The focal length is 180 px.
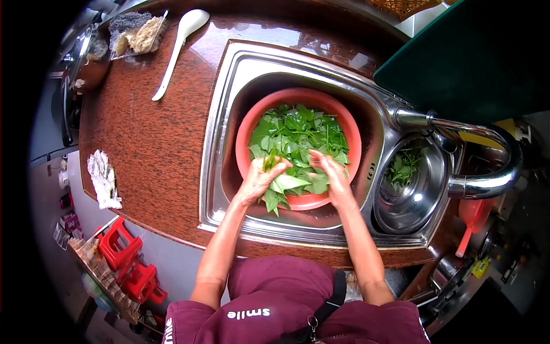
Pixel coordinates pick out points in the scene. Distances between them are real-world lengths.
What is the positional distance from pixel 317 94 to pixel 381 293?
48.9 cm

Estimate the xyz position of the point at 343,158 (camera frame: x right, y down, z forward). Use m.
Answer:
(0.133, -0.045, 0.495)

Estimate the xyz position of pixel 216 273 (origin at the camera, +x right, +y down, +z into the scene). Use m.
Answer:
(-0.157, 0.195, 0.280)

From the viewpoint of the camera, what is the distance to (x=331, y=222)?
468mm

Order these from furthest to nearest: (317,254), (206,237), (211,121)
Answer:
(317,254), (206,237), (211,121)

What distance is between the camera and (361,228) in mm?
351

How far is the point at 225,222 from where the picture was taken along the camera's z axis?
1.031ft

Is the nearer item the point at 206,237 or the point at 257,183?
the point at 257,183

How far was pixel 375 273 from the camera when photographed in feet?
1.017

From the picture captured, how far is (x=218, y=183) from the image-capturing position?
0.372m

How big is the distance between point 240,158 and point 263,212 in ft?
0.504

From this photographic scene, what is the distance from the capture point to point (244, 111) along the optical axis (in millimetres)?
403

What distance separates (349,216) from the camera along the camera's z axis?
362mm

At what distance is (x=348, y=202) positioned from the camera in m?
0.361

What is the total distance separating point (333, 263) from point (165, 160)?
49.8 centimetres

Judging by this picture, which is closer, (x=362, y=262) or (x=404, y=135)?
(x=362, y=262)

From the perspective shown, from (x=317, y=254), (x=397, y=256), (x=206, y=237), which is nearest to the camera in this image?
(x=206, y=237)

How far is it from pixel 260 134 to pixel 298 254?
0.335 meters

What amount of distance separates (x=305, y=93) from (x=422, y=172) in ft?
1.590

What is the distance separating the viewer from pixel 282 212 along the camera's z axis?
489 millimetres

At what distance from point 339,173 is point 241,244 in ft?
0.924

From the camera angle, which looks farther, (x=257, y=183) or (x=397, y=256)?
(x=397, y=256)

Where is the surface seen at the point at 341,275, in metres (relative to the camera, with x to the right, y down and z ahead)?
(0.107, 0.245, 0.369)
